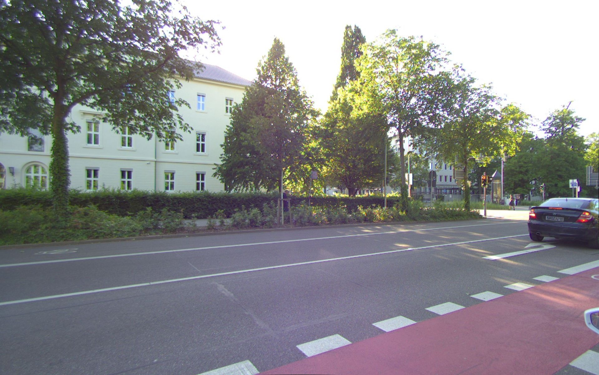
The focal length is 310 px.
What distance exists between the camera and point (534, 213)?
31.1 ft

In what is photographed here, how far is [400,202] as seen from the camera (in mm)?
19059

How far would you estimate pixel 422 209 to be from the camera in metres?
20.5

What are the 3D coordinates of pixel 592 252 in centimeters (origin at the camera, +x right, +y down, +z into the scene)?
(742, 153, 785)

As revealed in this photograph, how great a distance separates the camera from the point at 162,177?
30810 mm

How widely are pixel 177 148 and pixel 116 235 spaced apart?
22.6 m

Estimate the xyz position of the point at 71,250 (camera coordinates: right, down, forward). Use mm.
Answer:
(-6106, 1536, 8145)

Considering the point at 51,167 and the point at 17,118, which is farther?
the point at 17,118

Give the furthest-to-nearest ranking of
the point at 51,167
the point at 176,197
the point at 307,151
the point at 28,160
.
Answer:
the point at 28,160 → the point at 307,151 → the point at 176,197 → the point at 51,167

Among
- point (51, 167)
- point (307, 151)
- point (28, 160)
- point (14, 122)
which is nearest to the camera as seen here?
point (51, 167)

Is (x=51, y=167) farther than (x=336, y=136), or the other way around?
(x=336, y=136)

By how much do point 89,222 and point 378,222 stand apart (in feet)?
43.0

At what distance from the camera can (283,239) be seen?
982cm

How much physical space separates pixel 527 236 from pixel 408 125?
10268 millimetres

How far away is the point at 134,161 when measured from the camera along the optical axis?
29.1 meters

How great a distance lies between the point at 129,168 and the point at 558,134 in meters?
63.7

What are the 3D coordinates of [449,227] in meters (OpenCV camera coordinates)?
(6.42, 1.58, 13.36)

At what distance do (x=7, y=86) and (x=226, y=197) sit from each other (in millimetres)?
11348

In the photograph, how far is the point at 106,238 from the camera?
10218 millimetres

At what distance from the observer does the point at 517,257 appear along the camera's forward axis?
7155 mm

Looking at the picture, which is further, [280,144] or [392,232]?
[280,144]

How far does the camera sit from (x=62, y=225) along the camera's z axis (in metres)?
10.2

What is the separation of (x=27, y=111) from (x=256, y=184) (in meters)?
18.1
